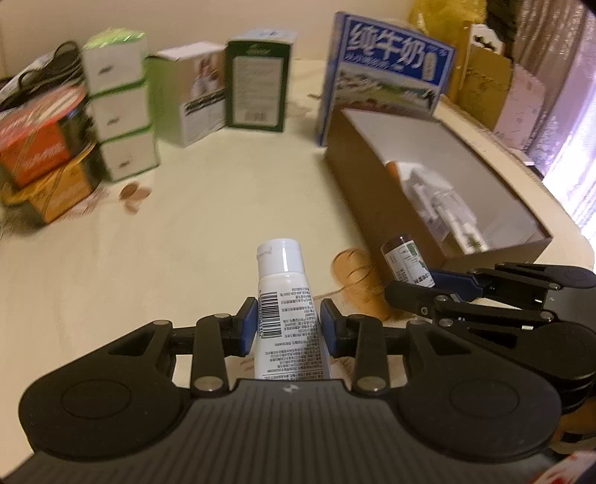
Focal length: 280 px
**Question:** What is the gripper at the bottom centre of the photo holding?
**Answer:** A white tube with a printed label

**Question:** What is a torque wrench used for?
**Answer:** It is used to tighten a bolt or nut to a set torque.

**Question:** Which is the far one, the printed barcode label at (270, 315) or the cream patterned tablecloth at (186, 231)?
**Answer:** the cream patterned tablecloth

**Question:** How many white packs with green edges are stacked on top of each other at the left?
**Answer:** There are three packs in the stack.

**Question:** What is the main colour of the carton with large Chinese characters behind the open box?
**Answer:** Blue

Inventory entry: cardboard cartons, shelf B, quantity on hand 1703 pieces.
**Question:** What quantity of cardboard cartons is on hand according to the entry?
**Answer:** 1703 pieces

